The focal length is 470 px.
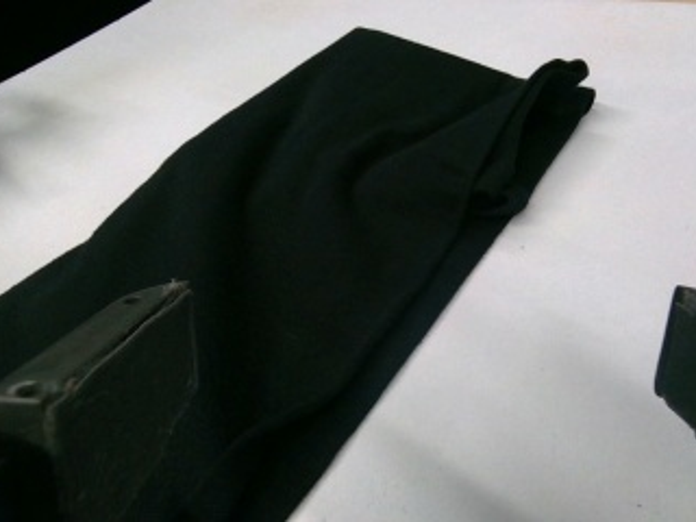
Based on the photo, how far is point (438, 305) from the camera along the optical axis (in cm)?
19.3

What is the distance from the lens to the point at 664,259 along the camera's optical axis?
0.584 feet

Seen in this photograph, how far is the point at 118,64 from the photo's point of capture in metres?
0.494

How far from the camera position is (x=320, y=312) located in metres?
0.203

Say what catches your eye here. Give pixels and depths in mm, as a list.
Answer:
- black cloth (331, 251): 226 mm

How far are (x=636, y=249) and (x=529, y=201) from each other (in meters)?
0.051

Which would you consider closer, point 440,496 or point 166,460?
point 440,496

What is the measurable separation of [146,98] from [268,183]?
0.757 ft

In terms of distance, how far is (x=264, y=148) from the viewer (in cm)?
26.8

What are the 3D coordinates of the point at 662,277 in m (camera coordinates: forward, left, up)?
(0.173, -0.121, -0.006)

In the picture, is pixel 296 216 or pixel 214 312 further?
pixel 296 216

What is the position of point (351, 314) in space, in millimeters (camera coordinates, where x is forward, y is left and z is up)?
(198, -2, -22)

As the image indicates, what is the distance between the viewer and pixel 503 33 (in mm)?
332

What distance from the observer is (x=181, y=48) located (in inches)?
18.78

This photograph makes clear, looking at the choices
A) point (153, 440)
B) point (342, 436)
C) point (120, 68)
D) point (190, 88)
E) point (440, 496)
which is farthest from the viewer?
point (120, 68)

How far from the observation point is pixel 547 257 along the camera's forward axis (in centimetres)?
19.5

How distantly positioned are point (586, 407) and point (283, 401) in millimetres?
107

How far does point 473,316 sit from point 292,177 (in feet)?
0.400
